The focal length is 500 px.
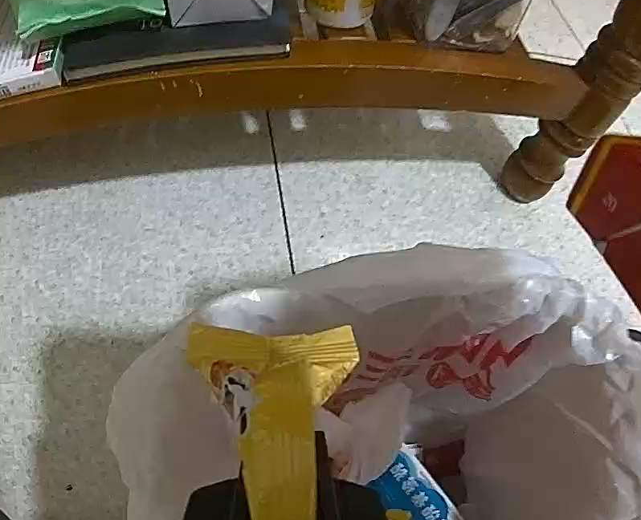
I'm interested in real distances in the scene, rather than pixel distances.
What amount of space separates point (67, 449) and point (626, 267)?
1.363 feet

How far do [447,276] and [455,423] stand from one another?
178 mm

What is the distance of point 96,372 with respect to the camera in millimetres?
384

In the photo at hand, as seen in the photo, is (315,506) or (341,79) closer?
(315,506)

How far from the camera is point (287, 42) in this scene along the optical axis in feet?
0.975

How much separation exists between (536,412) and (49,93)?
0.359 m

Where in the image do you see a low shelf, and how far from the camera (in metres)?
(161, 96), 0.306 metres

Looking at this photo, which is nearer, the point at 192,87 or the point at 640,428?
the point at 640,428

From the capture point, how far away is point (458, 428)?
13.14 inches

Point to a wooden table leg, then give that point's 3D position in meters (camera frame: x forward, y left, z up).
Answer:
(611, 56), at (0.309, -0.224, 0.162)

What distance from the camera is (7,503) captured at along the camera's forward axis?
327 mm

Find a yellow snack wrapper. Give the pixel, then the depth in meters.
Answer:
[282,465], 0.083 meters

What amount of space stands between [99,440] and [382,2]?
0.415 metres

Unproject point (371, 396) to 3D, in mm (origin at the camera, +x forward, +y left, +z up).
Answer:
(292, -32, -83)

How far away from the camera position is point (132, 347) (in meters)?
0.396

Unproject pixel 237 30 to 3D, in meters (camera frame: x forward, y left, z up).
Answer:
(0.291, 0.050, 0.150)

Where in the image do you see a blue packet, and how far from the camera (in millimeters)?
(418, 501), 297 millimeters

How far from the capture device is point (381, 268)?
0.628 feet

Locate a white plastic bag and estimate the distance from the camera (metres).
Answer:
(531,425), 0.256 metres

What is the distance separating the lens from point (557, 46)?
2.067ft

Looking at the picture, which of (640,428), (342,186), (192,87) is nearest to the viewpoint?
(640,428)

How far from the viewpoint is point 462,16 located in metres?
0.307
